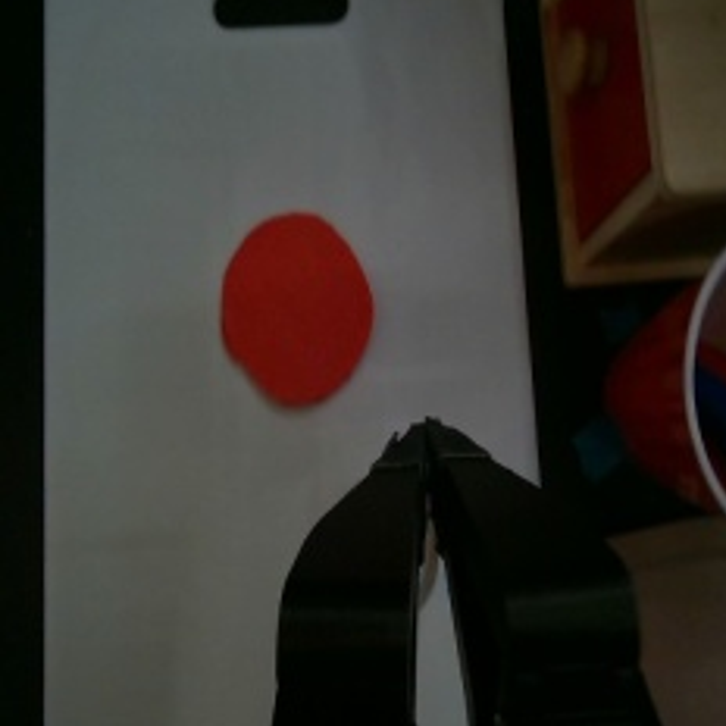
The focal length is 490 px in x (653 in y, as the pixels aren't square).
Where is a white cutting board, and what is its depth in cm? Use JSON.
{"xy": [183, 502], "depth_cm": 27.5}
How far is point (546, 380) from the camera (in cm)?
29.3
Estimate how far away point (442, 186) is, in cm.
30.5
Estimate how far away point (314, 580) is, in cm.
7.4
